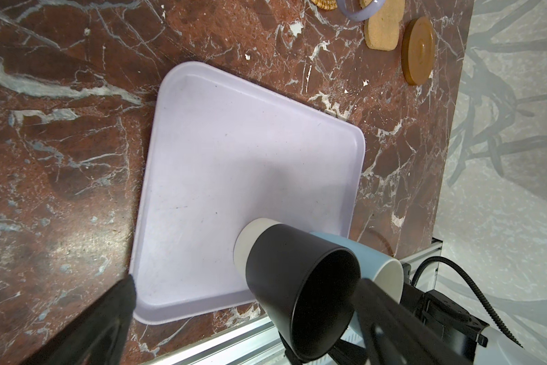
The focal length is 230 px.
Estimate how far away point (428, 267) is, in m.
0.61
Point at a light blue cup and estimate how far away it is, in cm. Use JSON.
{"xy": [375, 261], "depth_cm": 23.6}
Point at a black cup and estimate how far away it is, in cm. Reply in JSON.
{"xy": [293, 276], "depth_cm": 18.0}
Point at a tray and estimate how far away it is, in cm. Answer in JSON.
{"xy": [219, 151], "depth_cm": 23.2}
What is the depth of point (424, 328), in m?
0.07
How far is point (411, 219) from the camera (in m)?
0.52
